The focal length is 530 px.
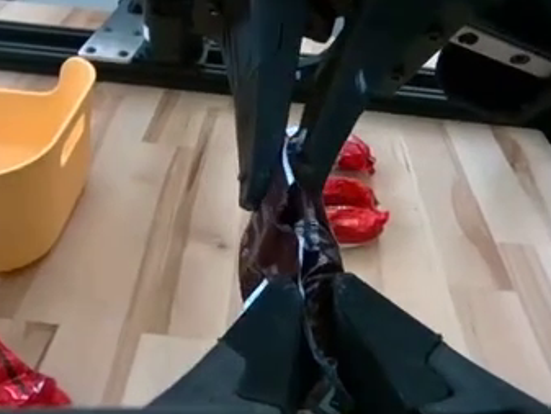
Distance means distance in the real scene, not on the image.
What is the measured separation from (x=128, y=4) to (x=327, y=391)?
1.900 feet

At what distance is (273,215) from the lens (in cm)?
12.7

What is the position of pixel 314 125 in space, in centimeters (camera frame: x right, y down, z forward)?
(1.1, -2.2, 14.4)

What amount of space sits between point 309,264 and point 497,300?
0.842 ft

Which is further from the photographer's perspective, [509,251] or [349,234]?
[509,251]

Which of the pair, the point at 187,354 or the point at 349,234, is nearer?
the point at 187,354

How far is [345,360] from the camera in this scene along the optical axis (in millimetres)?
93

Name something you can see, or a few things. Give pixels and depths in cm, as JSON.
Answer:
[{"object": "bar", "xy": [285, 241], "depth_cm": 11.8}]

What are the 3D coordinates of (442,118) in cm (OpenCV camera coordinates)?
(15.8, -8.4, 50.5)

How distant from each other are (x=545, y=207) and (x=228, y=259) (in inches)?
9.94

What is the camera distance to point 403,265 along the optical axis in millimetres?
341

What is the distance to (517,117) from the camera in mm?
201

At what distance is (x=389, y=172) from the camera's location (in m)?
0.423

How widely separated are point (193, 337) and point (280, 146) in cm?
16.9

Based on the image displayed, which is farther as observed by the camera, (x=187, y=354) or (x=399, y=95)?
(x=399, y=95)

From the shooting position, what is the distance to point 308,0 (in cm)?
14.3

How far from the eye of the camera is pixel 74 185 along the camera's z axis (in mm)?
327

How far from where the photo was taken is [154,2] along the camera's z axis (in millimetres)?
460
